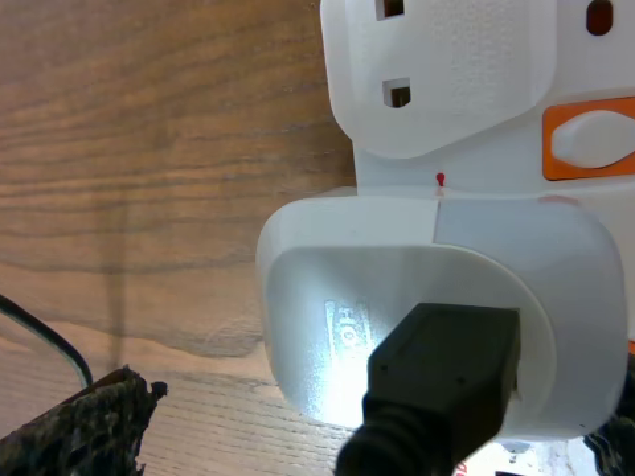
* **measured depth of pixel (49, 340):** 17.3 cm
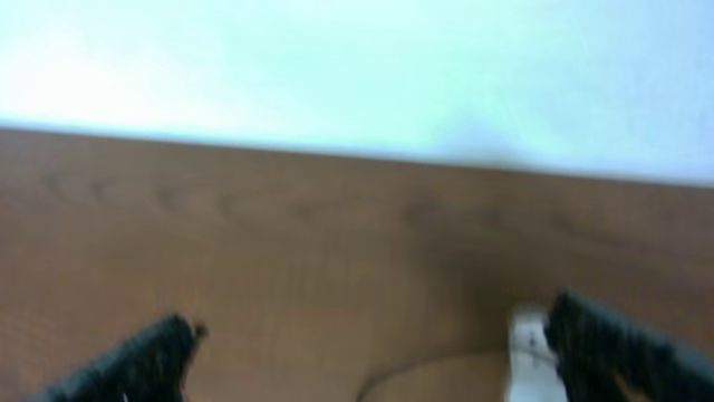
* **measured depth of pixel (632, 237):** 39.3 cm
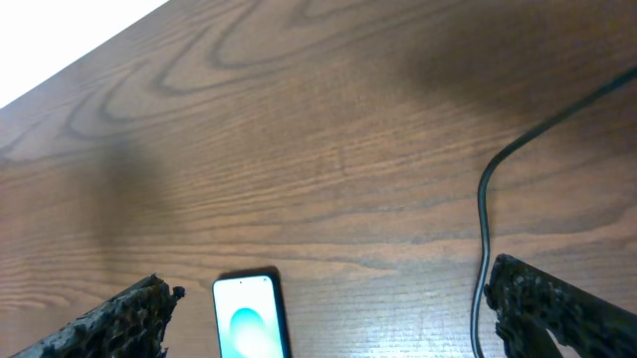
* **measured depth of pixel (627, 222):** 19.4 cm
